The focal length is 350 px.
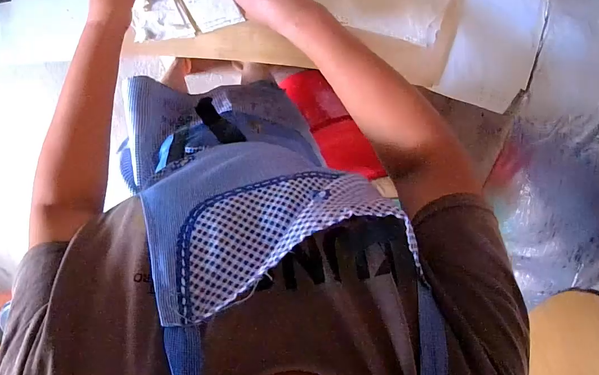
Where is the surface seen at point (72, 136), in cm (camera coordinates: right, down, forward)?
(-22.0, -4.9, 28.6)

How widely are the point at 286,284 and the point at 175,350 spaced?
8.4 cm

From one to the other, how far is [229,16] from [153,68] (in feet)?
2.94

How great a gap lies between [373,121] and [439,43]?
0.34m

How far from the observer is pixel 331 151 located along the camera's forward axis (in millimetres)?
763

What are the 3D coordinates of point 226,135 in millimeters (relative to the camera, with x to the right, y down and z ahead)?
(-104, -75, 492)

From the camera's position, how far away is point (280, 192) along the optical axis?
0.27 meters

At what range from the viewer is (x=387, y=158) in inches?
14.13

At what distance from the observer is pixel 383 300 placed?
0.719ft

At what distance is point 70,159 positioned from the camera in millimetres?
285

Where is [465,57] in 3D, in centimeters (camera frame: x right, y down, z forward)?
(33.7, -23.7, 59.1)

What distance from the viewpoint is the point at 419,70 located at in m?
0.59

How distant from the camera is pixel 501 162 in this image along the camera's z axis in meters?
0.79

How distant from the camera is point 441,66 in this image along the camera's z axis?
0.59 meters

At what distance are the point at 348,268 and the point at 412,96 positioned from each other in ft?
0.63

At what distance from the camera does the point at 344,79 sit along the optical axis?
0.34 m
